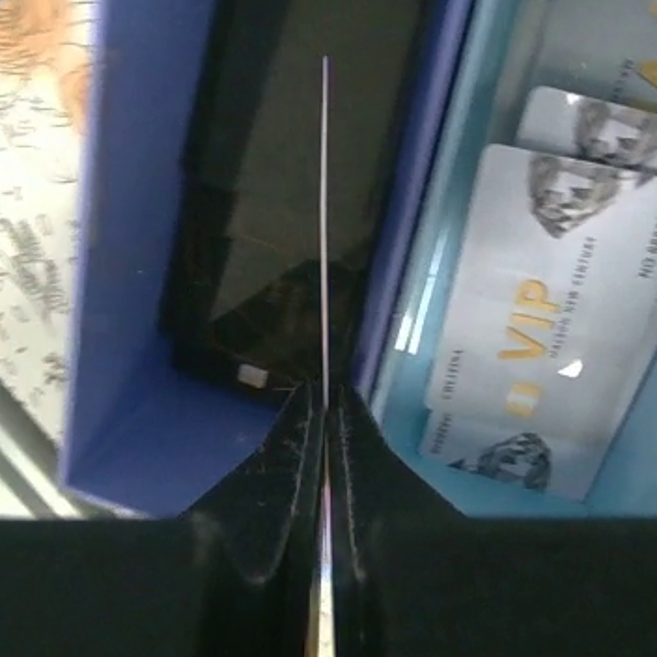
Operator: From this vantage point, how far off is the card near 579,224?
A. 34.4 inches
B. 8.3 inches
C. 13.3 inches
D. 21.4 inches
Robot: B.
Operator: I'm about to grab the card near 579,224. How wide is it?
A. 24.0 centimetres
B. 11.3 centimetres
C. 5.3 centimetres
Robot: C.
